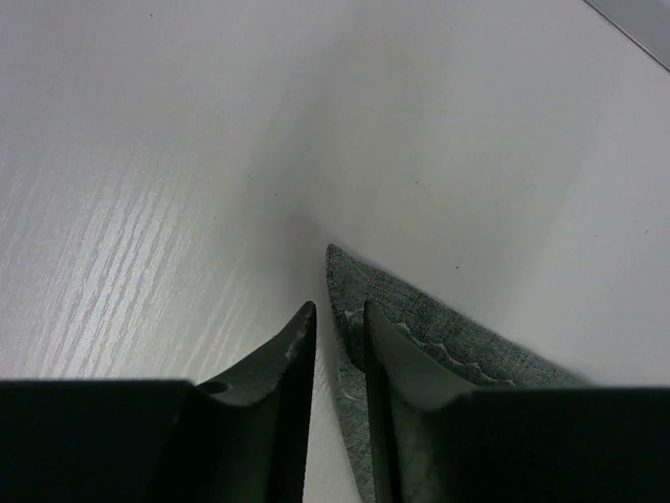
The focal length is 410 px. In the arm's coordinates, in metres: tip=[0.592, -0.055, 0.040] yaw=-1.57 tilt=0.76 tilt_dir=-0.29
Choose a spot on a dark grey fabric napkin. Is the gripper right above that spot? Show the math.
Dark grey fabric napkin: pixel (477, 355)
Going straight down, the gripper lands at: (322, 290)
Offset right in the image ≈ 0.074 m
Offset up in the image ≈ -0.037 m
Image right, in the arm's axes = (cos(yaw), sin(yaw)) = (cos(-1.57), sin(-1.57)) = (0.001, -1.000)
Image up, in the arm's axes = (-sin(yaw), cos(yaw)) = (1.000, 0.001)
Move = offset right × image right + offset up × image up = 0.074 × (0.001, -1.000) + (-0.037) × (1.000, 0.001) = (-0.037, -0.074) m
Target = tip + move = (0.592, -0.055) + (-0.037, -0.074) = (0.555, -0.129) m
Distance to move = √((-0.037)² + (-0.074)²) = 0.083 m
Lined up (within 0.02 m)? 0.083 ≥ 0.02, so no
